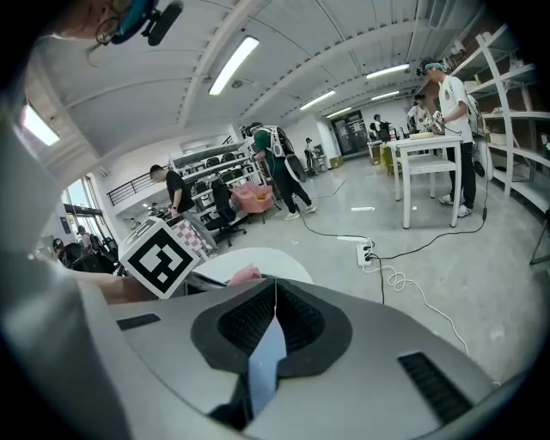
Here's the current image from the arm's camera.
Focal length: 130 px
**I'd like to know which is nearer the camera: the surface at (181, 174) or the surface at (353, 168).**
the surface at (181, 174)

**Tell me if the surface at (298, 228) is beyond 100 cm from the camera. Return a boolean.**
true

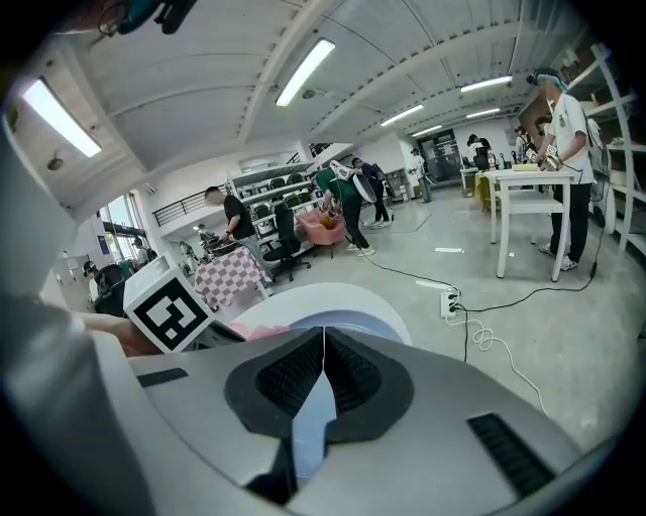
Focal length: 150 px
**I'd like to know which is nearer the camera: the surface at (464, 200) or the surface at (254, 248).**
the surface at (254, 248)

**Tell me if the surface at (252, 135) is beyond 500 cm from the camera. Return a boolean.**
false

